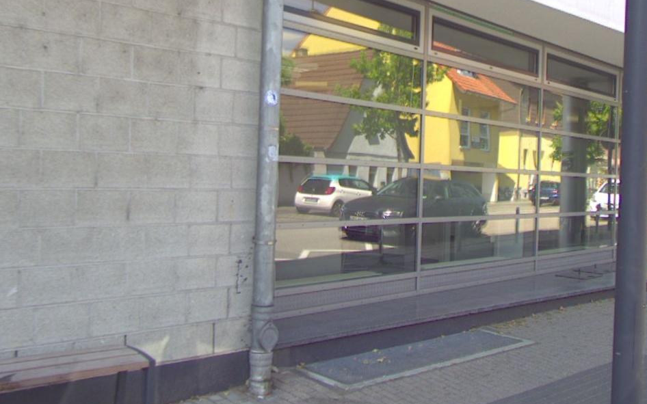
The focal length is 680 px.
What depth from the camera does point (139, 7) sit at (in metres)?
3.84

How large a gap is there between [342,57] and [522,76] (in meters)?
2.21

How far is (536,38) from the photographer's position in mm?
8324

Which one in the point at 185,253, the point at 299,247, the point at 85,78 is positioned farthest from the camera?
the point at 299,247

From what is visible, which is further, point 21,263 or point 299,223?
point 299,223

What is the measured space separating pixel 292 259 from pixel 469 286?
199 cm

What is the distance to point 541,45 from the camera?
27.6 ft

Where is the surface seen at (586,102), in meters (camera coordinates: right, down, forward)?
(4.44, -1.64, 11.56)

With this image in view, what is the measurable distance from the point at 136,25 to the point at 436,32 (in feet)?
16.9

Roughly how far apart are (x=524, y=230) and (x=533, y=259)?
0.39m

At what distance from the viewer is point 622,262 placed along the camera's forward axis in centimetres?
1008

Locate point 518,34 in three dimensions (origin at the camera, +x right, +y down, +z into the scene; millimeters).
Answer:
(2298, -1905, 8014)

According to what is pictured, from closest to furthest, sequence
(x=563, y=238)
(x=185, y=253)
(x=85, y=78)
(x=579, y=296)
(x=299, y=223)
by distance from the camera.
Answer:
(x=85, y=78), (x=185, y=253), (x=299, y=223), (x=579, y=296), (x=563, y=238)

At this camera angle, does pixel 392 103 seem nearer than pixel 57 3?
No

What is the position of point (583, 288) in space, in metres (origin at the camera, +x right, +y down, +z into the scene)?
(2.83, 0.90, 7.51)

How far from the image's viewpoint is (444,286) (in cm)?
710

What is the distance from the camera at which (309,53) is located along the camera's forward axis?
8.32 metres

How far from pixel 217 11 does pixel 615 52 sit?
269 inches

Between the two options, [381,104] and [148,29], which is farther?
[381,104]

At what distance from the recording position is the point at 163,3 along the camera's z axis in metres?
3.92

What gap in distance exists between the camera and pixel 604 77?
1150 centimetres

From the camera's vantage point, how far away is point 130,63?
3818 mm

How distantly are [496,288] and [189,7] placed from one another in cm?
477
